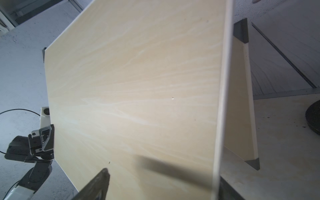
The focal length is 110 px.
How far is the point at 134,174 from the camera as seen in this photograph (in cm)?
11.5

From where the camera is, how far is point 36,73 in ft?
2.081

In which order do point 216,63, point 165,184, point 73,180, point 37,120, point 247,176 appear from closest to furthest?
point 216,63
point 165,184
point 73,180
point 247,176
point 37,120

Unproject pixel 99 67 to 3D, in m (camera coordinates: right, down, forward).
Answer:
(-0.070, -0.042, 0.133)

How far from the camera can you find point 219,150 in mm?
69

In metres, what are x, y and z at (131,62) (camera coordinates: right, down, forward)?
(-0.025, -0.037, 0.103)

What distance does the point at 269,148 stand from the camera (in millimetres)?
308

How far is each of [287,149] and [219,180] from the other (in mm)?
358

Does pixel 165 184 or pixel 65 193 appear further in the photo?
pixel 65 193

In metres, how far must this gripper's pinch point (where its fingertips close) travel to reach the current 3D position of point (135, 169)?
0.031

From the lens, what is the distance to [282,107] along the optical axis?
13.69 inches

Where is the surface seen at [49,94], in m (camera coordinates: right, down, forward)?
(-0.269, -0.025, 0.278)

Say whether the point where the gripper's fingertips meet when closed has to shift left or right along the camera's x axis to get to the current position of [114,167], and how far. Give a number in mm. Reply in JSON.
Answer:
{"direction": "left", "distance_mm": 53}

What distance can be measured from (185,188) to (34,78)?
92.4cm

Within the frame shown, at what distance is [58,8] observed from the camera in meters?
0.671

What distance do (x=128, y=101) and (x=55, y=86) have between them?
0.232 meters

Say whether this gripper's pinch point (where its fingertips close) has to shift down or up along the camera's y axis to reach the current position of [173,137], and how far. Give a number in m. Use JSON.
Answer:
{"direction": "up", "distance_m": 0.028}

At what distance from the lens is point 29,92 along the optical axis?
0.621m

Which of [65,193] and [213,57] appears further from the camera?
[65,193]

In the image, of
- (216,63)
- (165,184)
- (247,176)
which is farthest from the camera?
(247,176)

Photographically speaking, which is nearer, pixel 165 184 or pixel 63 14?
pixel 165 184

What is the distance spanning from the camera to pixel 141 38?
9.4cm

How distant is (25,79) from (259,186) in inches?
42.83

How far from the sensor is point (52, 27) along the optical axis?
2.170 ft

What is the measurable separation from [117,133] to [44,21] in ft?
3.076

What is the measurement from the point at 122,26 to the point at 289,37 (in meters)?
0.441

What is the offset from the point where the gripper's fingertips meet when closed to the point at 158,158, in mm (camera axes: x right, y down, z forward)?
(0, -9, 0)
